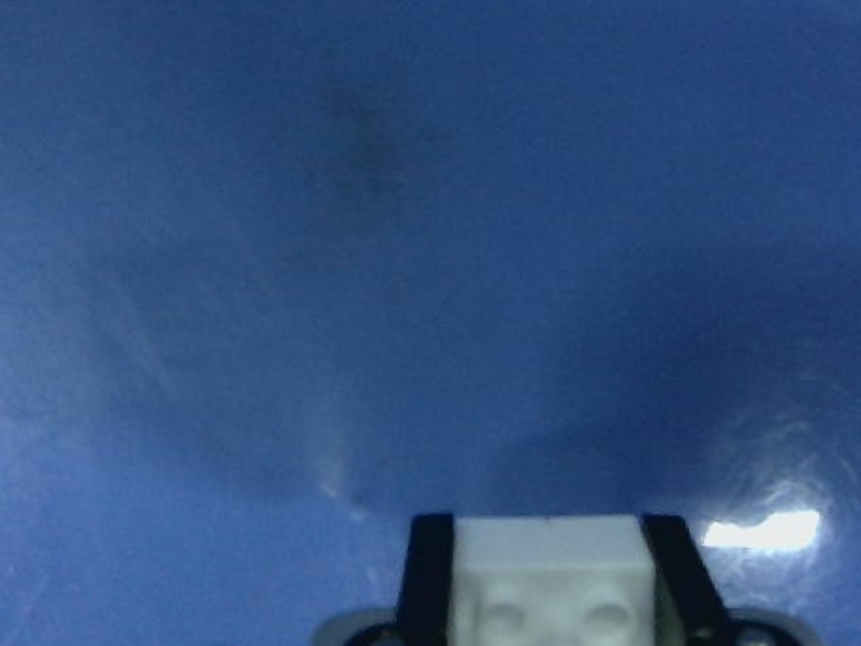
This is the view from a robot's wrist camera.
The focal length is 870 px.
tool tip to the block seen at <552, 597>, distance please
roughly 1.9 cm
